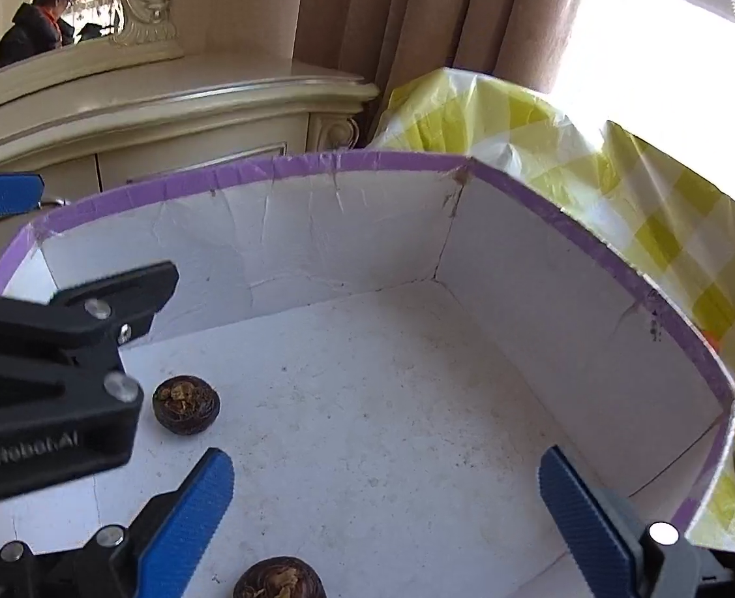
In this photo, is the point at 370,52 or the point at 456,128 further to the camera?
the point at 370,52

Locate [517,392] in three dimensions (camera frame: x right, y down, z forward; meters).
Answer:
(0.105, 0.064, 0.264)

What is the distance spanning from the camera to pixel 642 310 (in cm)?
19.2

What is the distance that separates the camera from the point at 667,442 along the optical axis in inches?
6.61

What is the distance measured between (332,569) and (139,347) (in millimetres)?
195

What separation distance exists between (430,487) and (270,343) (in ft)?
0.468

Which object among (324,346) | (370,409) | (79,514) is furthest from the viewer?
(324,346)

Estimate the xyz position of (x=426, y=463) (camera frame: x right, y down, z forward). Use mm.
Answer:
(33, 94, 216)

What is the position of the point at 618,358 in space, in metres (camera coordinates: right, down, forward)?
(0.150, 0.032, 0.206)

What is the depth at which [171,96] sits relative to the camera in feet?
1.153

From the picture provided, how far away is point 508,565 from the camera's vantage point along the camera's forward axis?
0.171 m

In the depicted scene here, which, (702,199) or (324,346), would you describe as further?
(702,199)

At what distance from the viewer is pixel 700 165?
372mm

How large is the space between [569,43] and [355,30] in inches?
14.54

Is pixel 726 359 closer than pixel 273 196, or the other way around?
pixel 273 196

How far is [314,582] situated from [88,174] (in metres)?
0.454

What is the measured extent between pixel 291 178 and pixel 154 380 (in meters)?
0.156

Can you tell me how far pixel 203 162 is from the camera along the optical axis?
0.436m

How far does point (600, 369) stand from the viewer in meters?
0.217

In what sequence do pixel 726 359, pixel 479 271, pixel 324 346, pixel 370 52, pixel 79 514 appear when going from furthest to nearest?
pixel 370 52 → pixel 726 359 → pixel 479 271 → pixel 324 346 → pixel 79 514

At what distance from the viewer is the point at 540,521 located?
191 millimetres

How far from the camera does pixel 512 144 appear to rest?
1.108ft

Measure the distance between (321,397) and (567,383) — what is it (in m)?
0.161
